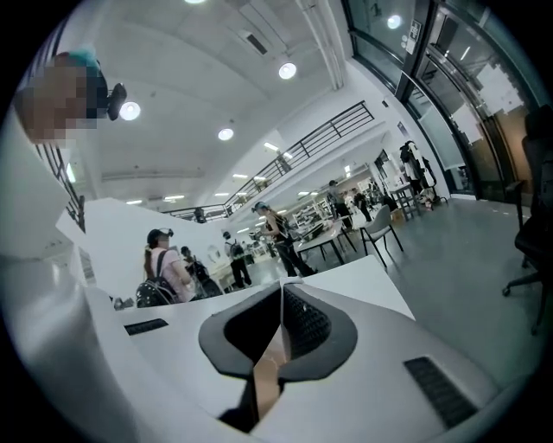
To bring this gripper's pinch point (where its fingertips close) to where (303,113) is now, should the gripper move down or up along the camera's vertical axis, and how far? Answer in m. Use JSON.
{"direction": "up", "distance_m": 3.856}

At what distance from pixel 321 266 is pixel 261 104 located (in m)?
5.78

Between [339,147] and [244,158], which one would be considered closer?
[339,147]

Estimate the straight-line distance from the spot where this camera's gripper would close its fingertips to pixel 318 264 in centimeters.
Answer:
284.5

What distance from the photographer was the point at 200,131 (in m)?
3.79

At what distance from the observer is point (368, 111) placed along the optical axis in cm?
288.6

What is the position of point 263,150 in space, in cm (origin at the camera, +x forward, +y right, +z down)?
(618.6, -106.0, -357.3)

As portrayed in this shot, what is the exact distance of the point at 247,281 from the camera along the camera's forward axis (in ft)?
10.43

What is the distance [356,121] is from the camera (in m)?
3.21

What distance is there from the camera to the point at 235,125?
436.4 cm

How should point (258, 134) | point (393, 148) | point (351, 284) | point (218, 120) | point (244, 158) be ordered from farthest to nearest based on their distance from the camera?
point (244, 158), point (258, 134), point (218, 120), point (393, 148), point (351, 284)

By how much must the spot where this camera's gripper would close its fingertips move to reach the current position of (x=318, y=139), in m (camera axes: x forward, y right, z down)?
(3.786, 1.171, -2.765)

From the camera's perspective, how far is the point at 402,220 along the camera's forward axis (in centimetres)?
246.8

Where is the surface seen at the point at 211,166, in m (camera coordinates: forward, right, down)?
(5.757, -3.630, -2.699)

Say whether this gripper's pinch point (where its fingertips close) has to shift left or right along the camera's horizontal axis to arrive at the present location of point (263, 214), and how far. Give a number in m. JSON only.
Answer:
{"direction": "left", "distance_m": 0.304}

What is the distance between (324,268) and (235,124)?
18.983 ft

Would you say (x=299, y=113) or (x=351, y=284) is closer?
(x=351, y=284)

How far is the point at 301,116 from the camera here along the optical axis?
392.0 centimetres

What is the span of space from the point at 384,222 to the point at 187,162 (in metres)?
6.97

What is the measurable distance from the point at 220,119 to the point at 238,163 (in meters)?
2.25

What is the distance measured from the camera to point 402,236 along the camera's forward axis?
6.089 feet

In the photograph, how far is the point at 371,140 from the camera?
3.17m

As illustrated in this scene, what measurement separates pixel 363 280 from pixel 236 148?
6514mm

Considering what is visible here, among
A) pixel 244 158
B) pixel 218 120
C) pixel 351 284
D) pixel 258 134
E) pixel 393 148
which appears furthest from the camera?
pixel 244 158

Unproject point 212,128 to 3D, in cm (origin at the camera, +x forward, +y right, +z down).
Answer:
(398.9, -269.3, -350.0)

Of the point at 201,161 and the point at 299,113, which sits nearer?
the point at 299,113

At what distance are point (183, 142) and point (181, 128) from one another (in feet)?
2.07
